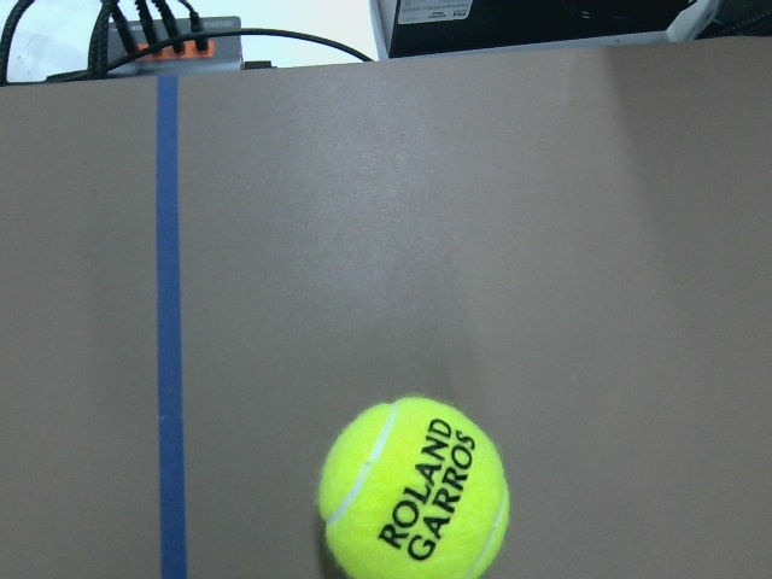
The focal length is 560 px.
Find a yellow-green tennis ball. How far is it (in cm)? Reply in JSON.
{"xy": [414, 493], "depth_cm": 17.9}
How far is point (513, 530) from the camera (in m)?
0.237
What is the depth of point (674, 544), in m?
0.240
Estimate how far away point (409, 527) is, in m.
0.177
